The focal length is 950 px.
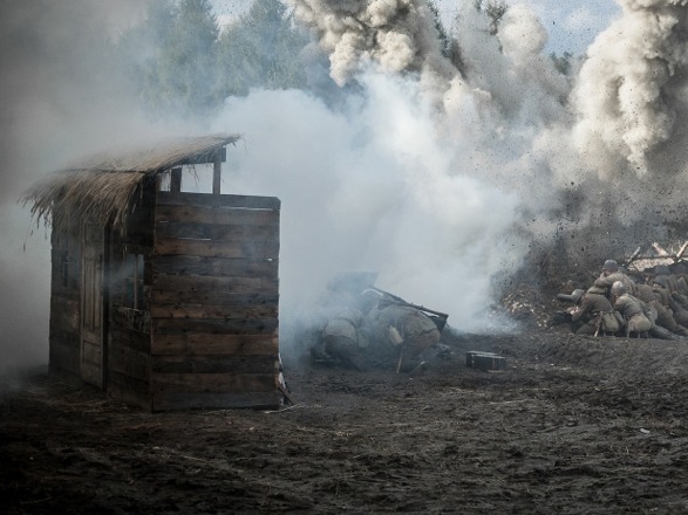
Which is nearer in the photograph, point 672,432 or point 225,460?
point 225,460

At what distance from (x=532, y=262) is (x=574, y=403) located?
14916mm

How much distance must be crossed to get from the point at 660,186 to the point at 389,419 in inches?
732

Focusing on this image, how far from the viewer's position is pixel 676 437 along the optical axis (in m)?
10.2

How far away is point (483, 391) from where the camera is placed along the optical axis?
530 inches

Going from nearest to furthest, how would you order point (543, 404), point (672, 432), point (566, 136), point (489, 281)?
point (672, 432) < point (543, 404) < point (489, 281) < point (566, 136)

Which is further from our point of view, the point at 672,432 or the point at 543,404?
the point at 543,404

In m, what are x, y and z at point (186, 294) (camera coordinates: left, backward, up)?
(1.83, -11.06, -0.43)

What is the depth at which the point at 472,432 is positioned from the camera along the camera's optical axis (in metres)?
10.4

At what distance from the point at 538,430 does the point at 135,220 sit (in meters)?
5.36

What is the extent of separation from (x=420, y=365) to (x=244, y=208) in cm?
525

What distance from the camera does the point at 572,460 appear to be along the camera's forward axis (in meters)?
9.06

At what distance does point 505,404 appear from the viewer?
40.5ft

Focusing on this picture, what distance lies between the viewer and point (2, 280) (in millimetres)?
17153

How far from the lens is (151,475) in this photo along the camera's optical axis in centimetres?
779

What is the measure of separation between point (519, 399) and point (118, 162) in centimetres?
612

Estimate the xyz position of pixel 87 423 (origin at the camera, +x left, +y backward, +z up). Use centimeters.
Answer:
(278, -1027, -179)

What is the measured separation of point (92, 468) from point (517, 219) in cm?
2176

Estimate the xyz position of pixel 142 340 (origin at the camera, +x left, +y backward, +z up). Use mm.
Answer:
(2388, -11250, -979)

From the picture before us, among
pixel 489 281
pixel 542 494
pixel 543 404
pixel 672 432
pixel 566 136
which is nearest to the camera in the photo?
pixel 542 494

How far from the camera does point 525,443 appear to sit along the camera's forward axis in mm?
9881

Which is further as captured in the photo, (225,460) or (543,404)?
(543,404)

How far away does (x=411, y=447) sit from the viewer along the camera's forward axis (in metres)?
9.48
